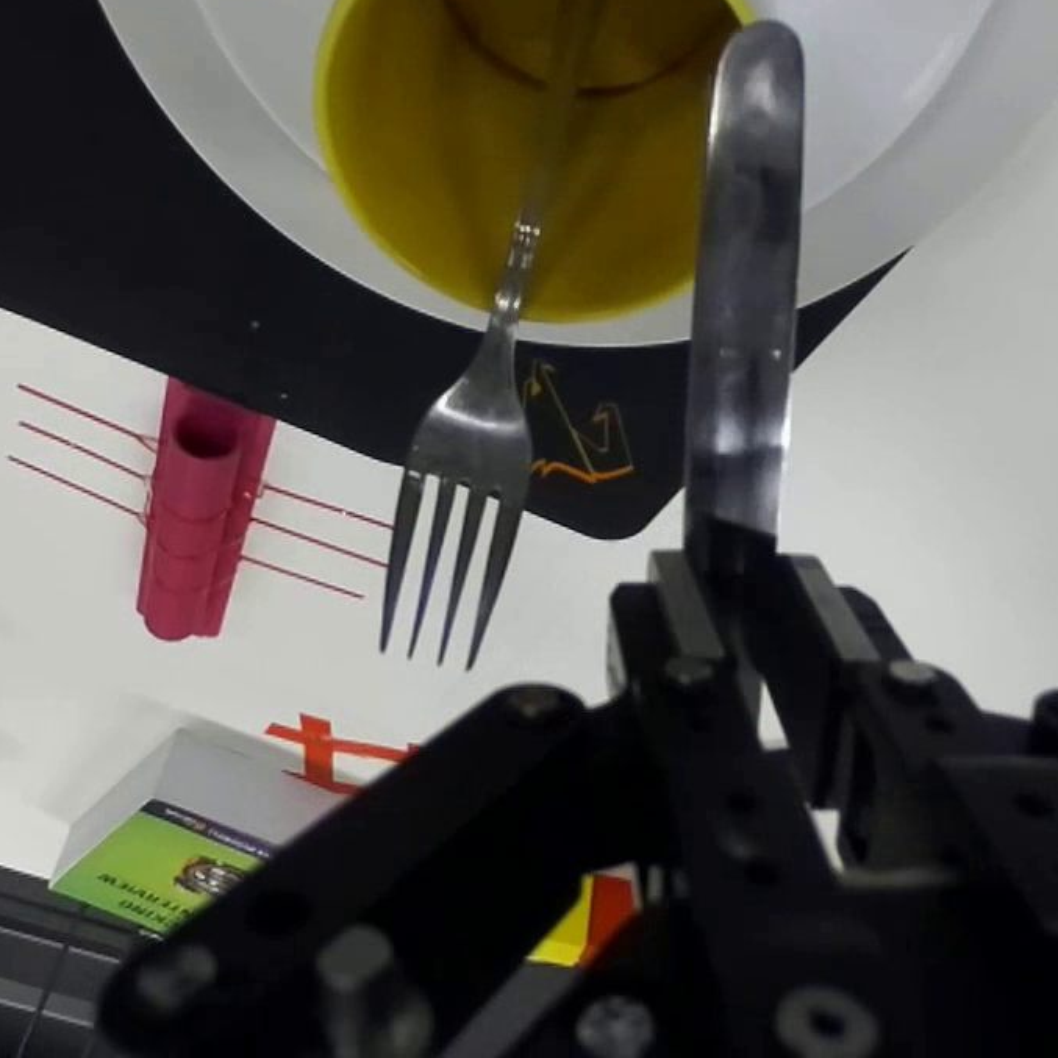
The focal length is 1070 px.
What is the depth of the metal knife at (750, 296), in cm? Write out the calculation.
Real span ≈ 1.5 cm
Edges: (694, 293), (796, 300)
Span in pixels = √((796 - 694)² + (300 - 293)²) = 102 px
Depth = focal length × real span / span in pixels = 1070 × 1.5 / 102 = 15.7 cm
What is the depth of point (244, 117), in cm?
29.4
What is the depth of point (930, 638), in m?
0.477
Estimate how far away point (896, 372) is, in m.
0.362
